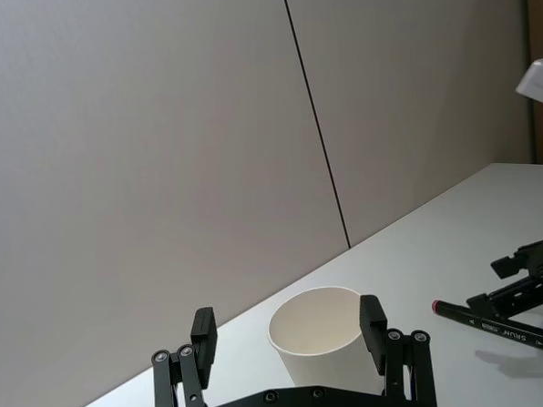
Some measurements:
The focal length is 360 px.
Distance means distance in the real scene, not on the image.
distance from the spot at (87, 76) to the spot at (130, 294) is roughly 265 mm
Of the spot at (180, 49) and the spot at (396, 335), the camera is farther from the spot at (180, 49).
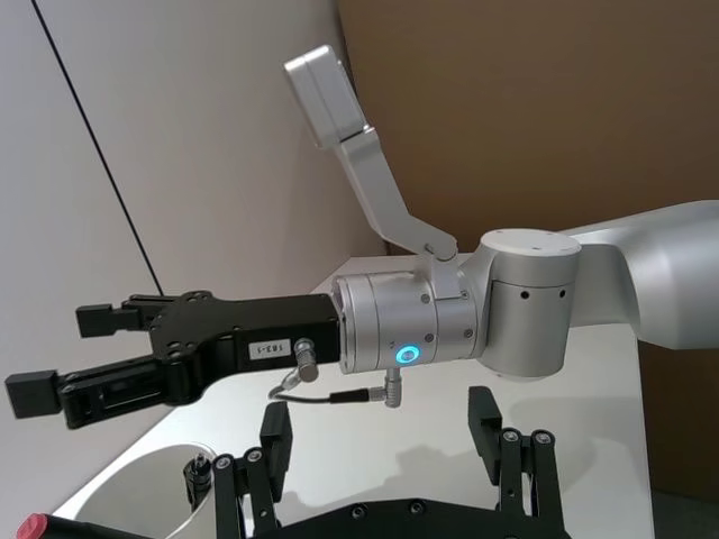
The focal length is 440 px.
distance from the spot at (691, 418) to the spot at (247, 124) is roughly 966 mm
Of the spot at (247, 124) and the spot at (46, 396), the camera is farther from the spot at (247, 124).
